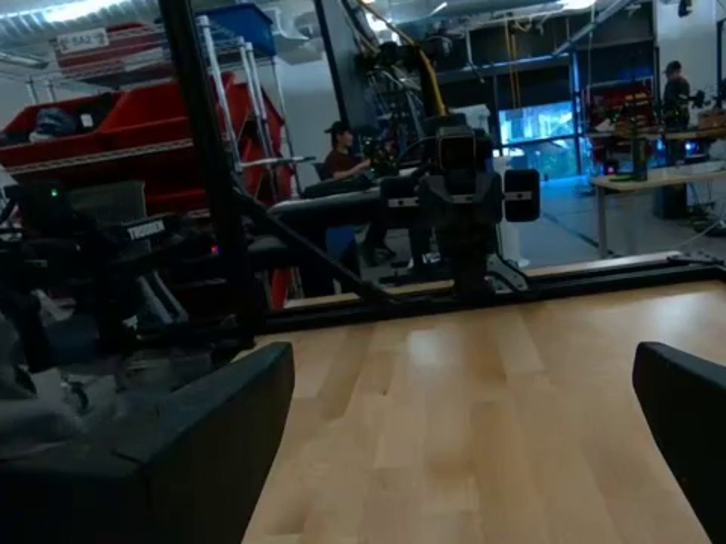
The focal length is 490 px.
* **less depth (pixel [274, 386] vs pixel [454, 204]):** pixel [274, 386]
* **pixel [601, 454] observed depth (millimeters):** 367
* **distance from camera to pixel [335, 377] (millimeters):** 585
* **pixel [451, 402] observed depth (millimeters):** 481
